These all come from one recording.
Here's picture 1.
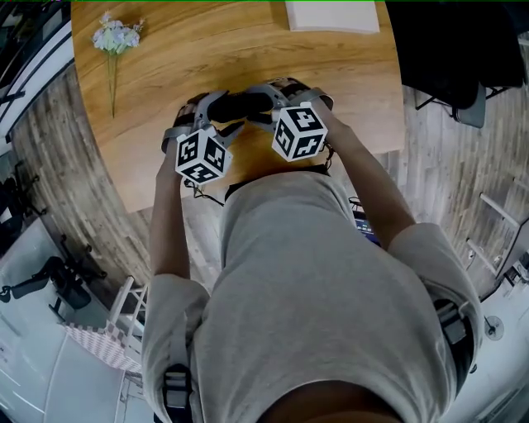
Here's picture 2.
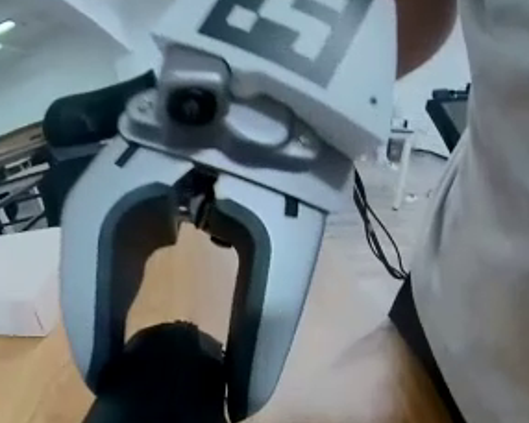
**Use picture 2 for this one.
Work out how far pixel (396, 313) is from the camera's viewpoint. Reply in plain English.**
Pixel (396, 313) lies at roughly 312 mm from the camera.

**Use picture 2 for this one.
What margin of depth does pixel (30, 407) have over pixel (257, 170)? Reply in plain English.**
From the camera, pixel (30, 407) is more distant than pixel (257, 170) by 25 mm.

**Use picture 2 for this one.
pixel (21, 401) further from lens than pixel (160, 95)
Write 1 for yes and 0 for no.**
1

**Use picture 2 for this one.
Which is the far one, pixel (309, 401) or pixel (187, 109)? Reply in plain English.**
Between pixel (309, 401) and pixel (187, 109), the greater distance from the camera belongs to pixel (309, 401).

